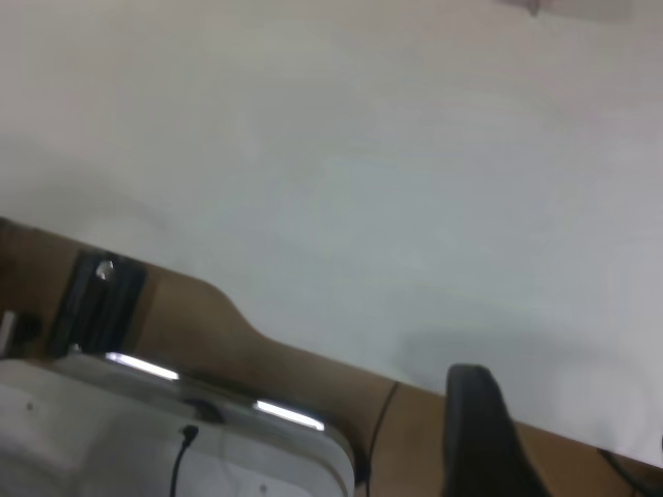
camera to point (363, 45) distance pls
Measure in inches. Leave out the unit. 18.0
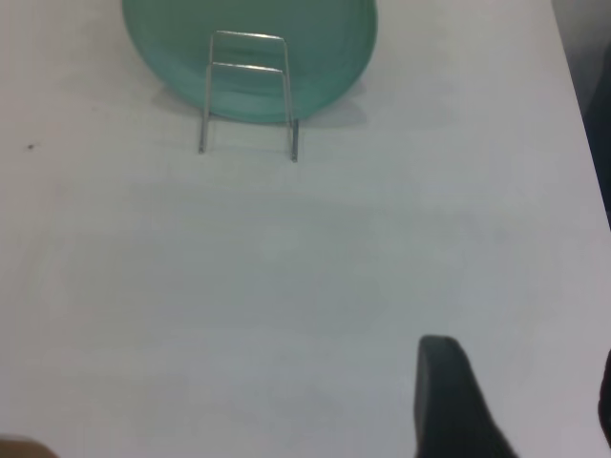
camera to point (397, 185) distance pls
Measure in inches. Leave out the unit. 20.8
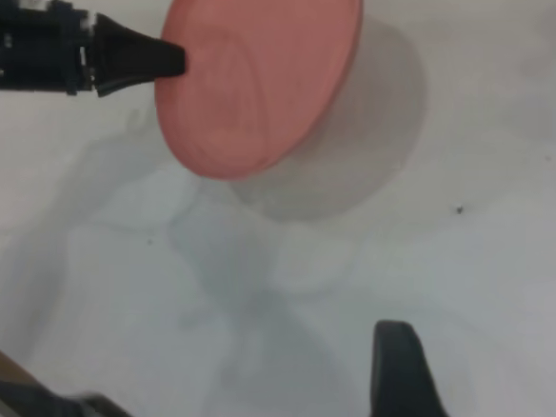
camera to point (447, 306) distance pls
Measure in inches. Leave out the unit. 14.9
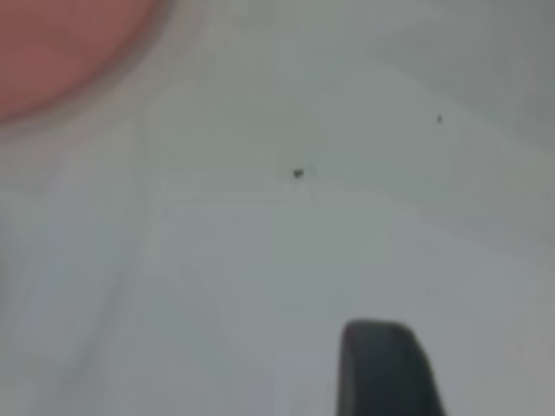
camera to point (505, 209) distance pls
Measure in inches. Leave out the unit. 18.1
